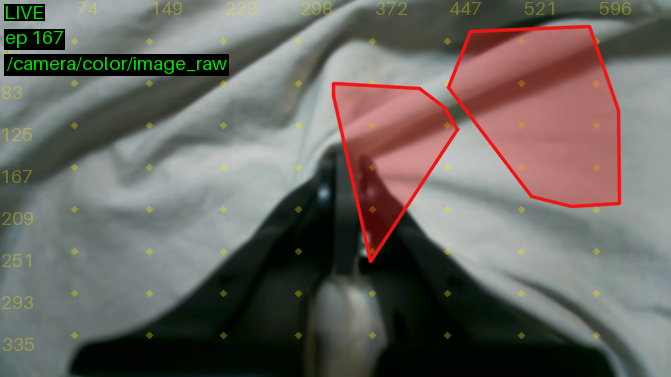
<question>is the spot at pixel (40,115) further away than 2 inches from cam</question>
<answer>yes</answer>
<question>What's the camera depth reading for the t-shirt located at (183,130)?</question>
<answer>approximately 4.5 inches</answer>
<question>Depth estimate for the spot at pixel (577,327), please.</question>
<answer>approximately 4.4 inches</answer>
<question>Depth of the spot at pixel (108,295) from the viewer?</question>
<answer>approximately 4.8 inches</answer>
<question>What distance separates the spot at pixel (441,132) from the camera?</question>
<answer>approximately 4.9 inches</answer>
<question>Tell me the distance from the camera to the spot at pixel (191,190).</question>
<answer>approximately 4.7 inches</answer>
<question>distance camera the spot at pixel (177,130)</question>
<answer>approximately 4.5 inches</answer>
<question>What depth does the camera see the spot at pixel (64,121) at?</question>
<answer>approximately 4.4 inches</answer>
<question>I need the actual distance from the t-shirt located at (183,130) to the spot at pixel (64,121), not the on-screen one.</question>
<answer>approximately 1.9 inches</answer>
